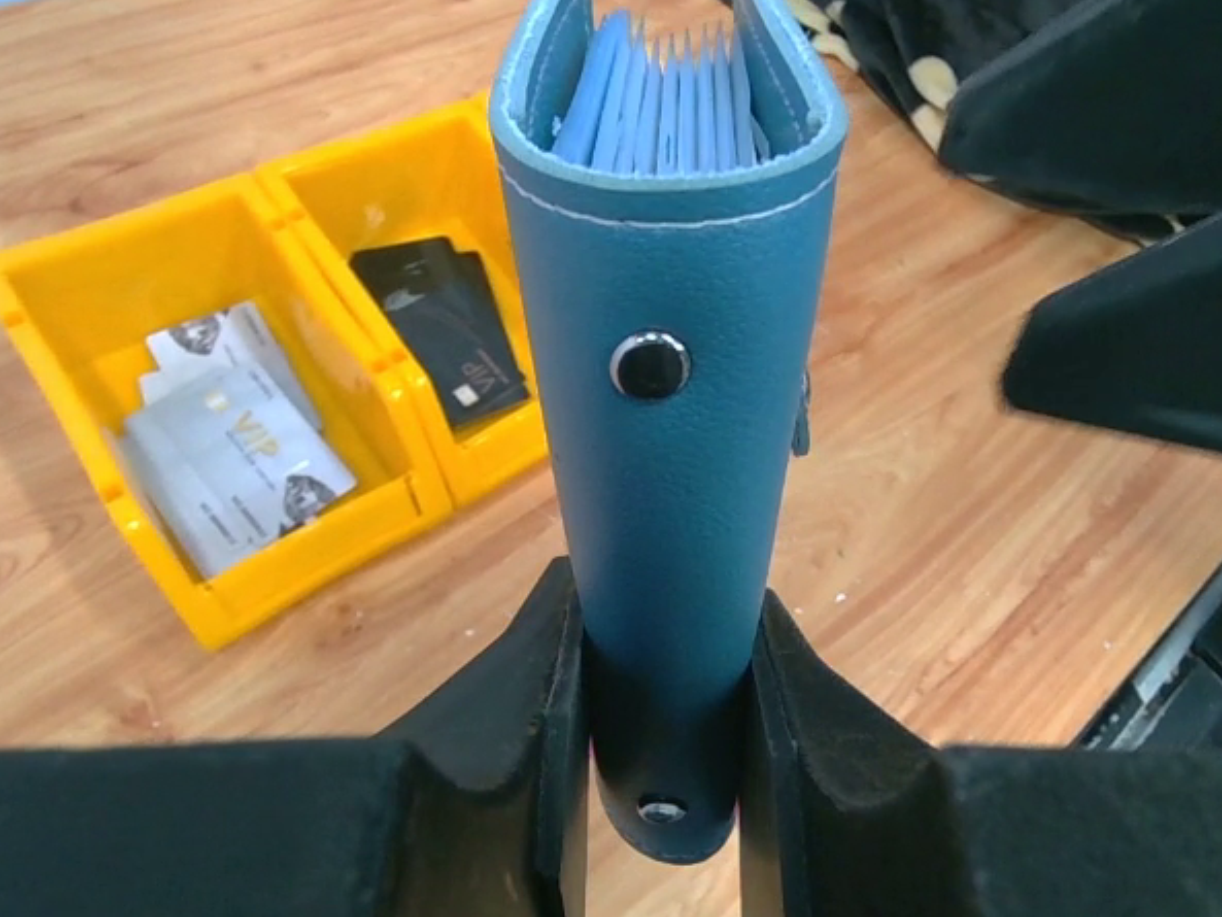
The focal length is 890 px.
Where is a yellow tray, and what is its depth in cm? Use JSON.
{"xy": [221, 248], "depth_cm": 42.4}
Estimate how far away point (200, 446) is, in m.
0.42
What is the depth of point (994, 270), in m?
0.62
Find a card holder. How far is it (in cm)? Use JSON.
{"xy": [670, 260], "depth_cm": 6.7}
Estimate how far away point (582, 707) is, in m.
0.11
